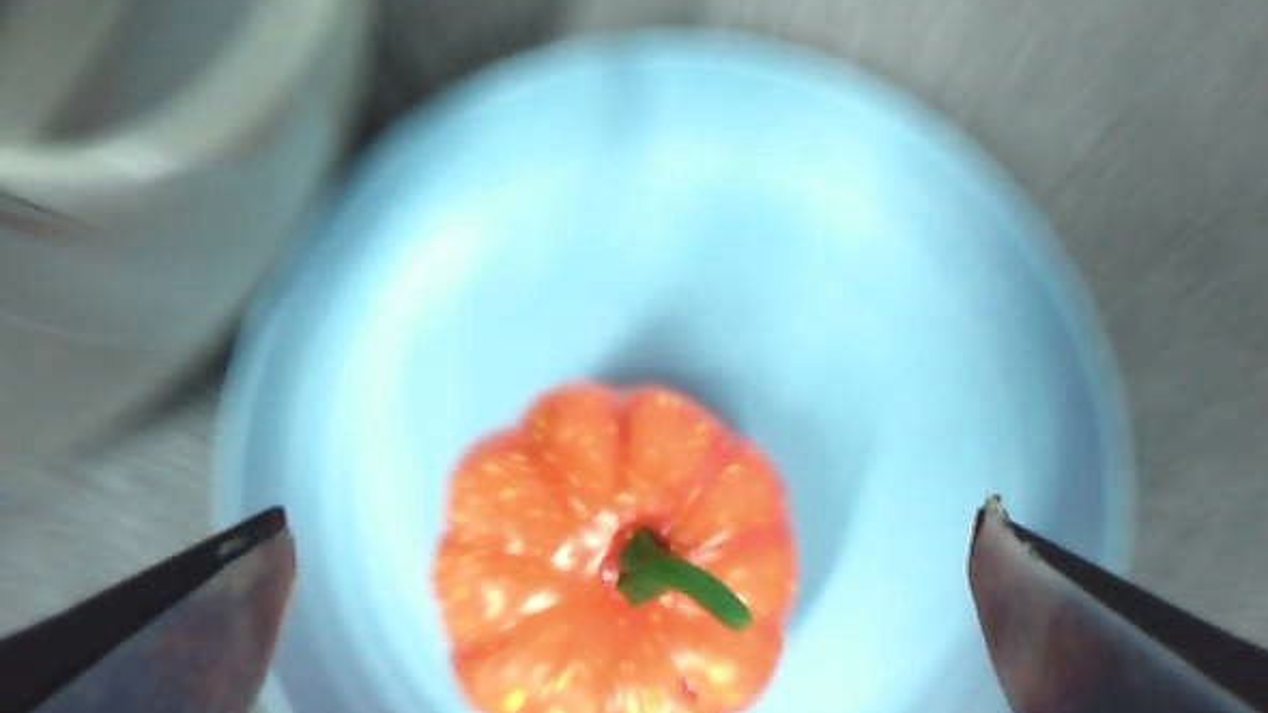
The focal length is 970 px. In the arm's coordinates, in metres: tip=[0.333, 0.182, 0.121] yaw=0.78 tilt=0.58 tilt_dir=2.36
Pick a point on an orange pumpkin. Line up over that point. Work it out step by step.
Orange pumpkin: pixel (615, 576)
Spot straight below the gripper: (634, 539)
Error right in the picture: about -0.004 m
Error up in the picture: about -0.007 m
Picture right, in the arm's axes = (cos(yaw), sin(yaw)) = (cos(0.78), sin(0.78)) = (0.711, 0.703)
Picture up, in the arm's axes = (-sin(yaw), cos(yaw)) = (-0.703, 0.711)
Move = error right * picture right + error up * picture up = -0.004 * (0.711, 0.703) + (-0.007) * (-0.703, 0.711) = (0.002, -0.008) m
New position = tip + move = (0.333, 0.182) + (0.002, -0.008) = (0.335, 0.174) m
Distance to move = sqrt(0.002^2 + (-0.008)^2) = 0.008 m
Already lined up (within 0.02 m)? 0.008 < 0.02, so yes
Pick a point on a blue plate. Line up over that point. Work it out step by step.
Blue plate: pixel (727, 220)
Spot straight below the gripper: (634, 539)
Error right in the picture: about 0.023 m
Error up in the picture: about 0.081 m
Picture right, in the arm's axes = (cos(yaw), sin(yaw)) = (cos(0.78), sin(0.78)) = (0.711, 0.703)
Picture up, in the arm's axes = (-sin(yaw), cos(yaw)) = (-0.703, 0.711)
Move = error right * picture right + error up * picture up = 0.023 * (0.711, 0.703) + 0.081 * (-0.703, 0.711) = (-0.041, 0.074) m
New position = tip + move = (0.333, 0.182) + (-0.041, 0.074) = (0.292, 0.256) m
Distance to move = sqrt((-0.041)^2 + 0.074^2) = 0.085 m
Already lined up (within 0.02 m)? 0.085 >= 0.02, so no
